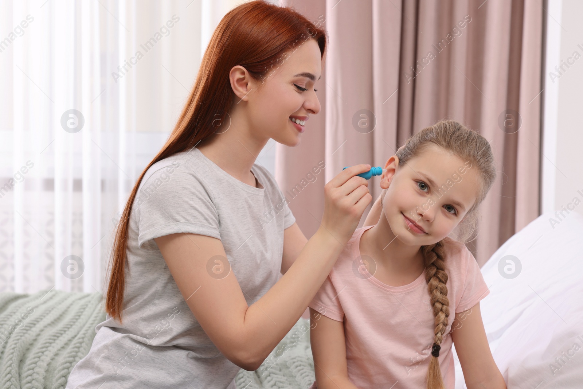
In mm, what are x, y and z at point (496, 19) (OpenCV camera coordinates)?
(849, -727, 1840)

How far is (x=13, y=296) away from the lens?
1364mm

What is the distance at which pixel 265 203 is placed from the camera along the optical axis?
40.0 inches

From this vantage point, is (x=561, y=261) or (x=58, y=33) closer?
(x=561, y=261)

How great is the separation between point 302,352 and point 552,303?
62 cm

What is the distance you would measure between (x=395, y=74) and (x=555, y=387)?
4.76 ft

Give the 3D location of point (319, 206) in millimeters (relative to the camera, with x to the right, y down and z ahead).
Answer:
(131, 56, 2051)

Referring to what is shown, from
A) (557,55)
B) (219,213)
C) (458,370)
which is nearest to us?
(219,213)

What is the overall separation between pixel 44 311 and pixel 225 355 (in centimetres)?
79

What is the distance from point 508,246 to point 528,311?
42 cm

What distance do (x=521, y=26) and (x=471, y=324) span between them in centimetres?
155

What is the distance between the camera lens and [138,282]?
86cm

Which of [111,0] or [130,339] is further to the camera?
[111,0]

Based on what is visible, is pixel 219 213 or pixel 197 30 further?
pixel 197 30

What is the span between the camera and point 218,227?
0.84 metres

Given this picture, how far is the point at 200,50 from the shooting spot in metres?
2.13

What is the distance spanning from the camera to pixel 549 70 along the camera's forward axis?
1775 millimetres

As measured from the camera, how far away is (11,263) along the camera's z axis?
2.23m

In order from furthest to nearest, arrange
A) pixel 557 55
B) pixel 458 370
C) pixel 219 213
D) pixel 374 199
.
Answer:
1. pixel 374 199
2. pixel 557 55
3. pixel 458 370
4. pixel 219 213

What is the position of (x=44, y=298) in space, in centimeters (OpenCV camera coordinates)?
(-78, 33, 140)

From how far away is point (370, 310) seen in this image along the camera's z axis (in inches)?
35.0

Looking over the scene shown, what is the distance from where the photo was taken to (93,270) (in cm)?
222

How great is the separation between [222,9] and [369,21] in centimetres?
70
